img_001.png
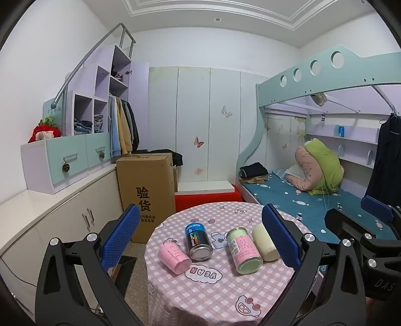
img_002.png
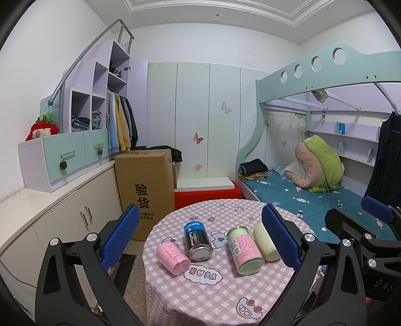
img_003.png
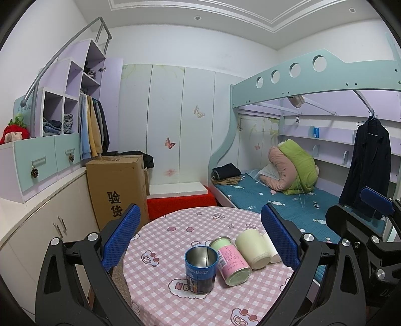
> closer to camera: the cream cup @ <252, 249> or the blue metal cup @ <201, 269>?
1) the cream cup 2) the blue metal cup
2)
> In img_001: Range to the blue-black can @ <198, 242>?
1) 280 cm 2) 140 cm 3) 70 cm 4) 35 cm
4)
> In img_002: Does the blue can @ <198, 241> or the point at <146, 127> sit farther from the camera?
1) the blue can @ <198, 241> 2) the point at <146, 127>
2)
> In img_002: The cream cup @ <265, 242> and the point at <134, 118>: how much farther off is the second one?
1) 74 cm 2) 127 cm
2)
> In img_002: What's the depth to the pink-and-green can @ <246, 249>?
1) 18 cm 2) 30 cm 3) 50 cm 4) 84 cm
2)
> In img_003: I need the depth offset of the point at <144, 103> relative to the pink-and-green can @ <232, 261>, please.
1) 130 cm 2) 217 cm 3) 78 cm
1)
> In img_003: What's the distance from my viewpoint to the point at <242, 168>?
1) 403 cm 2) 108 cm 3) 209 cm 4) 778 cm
3)
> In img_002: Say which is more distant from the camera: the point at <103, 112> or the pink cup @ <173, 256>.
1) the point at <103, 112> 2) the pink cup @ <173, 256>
1)
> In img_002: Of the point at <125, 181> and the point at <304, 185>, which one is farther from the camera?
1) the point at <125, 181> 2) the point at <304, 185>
2)
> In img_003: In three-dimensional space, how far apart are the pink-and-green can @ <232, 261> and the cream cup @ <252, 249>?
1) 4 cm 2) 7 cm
2)
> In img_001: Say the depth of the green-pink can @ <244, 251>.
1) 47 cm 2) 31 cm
2)
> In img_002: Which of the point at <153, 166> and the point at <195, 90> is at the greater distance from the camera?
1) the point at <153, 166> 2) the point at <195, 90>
2)
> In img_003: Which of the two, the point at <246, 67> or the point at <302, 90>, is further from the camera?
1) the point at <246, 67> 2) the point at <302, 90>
1)
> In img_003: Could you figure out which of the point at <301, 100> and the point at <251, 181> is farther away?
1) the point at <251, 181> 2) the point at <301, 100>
1)
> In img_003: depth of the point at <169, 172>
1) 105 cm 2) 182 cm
2)
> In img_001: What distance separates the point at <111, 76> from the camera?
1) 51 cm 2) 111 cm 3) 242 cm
2)
